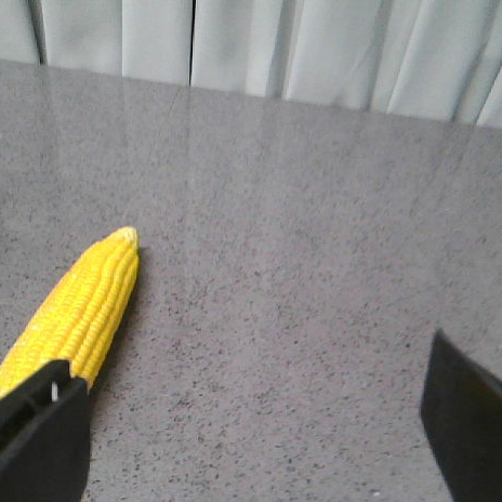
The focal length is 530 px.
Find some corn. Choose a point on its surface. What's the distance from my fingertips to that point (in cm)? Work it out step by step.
Where the fingertips would meet: pixel (255, 393), depth ≈ 11.7 cm
Corn: pixel (74, 327), depth ≈ 31.4 cm
Ahead = object depth - fingertip depth = 31.4 - 11.7 = 19.7 cm
Right of the fingertips ≈ -10.2 cm
Down from the fingertips ≈ 1.5 cm
Total distance = √(ahead² + right² + down²) = √(19.7² + (-10.2)² + 1.5²) = 22.2 cm
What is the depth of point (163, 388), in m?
0.340
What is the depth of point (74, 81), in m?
0.684
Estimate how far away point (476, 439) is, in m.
0.092
